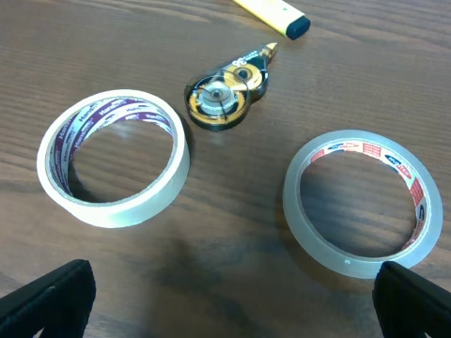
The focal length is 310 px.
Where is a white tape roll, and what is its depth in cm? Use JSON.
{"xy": [113, 106], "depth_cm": 21.3}
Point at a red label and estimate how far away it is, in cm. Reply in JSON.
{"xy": [415, 188], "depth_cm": 19.1}
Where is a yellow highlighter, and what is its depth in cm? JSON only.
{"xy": [290, 15], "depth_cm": 26.2}
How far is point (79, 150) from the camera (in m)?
0.213
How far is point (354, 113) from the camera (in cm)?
22.6
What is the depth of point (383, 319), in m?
0.090
